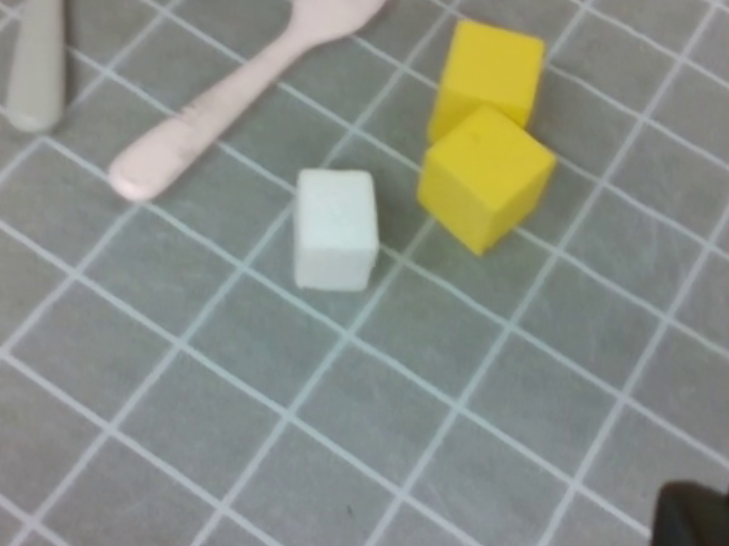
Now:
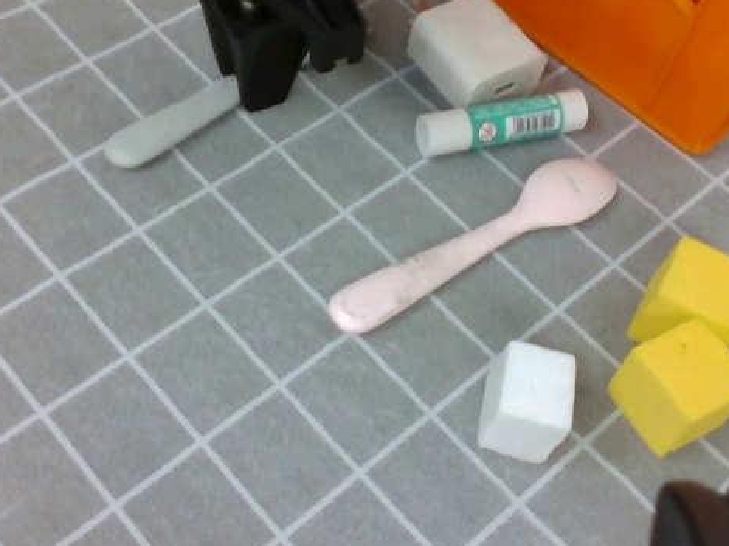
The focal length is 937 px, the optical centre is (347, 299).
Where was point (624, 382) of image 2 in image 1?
[428, 187]
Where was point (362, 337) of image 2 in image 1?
[153, 203]
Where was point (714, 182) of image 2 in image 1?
out of view
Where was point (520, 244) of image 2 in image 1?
[303, 67]
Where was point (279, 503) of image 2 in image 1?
[100, 395]
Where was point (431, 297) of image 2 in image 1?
[219, 143]
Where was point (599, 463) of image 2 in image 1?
[421, 275]
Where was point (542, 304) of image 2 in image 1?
[336, 126]
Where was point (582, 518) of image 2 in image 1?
[412, 333]
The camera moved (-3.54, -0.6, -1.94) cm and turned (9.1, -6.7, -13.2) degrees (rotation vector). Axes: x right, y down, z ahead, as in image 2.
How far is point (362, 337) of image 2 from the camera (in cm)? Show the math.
In image 1: (153, 203)
Lens distortion: small
Corrected for the turn = (153, 203) rotated by (-9.1, 6.7, 13.2) degrees = (275, 323)
Parallax in x = 275 - 362 = -87 px
Pixels from centre = 275 - 347 = -72 px
Depth = (focal length × move right - pixels from centre × move ahead) / parallax = (937 × (-3.54) - (-72) × (-1.94)) / (-87) = (-3316.98 - 139.68) / (-87) = -3456.66 / (-87) = 39.7 cm
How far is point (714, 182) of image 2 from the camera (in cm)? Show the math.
In image 1: out of view, so can't triangulate
Depth by eye ≈ 47.2 cm
